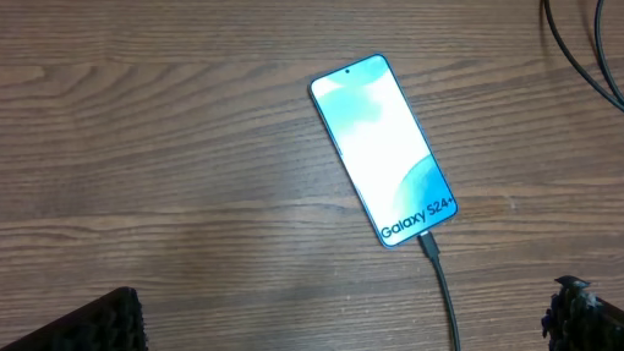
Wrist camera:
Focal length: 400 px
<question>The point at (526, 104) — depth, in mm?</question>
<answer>365 millimeters.</answer>
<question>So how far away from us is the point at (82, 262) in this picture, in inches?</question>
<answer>12.5 inches.</answer>
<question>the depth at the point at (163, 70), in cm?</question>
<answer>34.0 centimeters.</answer>
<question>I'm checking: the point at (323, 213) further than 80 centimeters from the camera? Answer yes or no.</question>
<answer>No.</answer>
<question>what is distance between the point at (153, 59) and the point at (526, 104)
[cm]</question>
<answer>34.0 centimeters.</answer>
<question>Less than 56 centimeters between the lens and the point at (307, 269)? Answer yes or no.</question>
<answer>Yes.</answer>
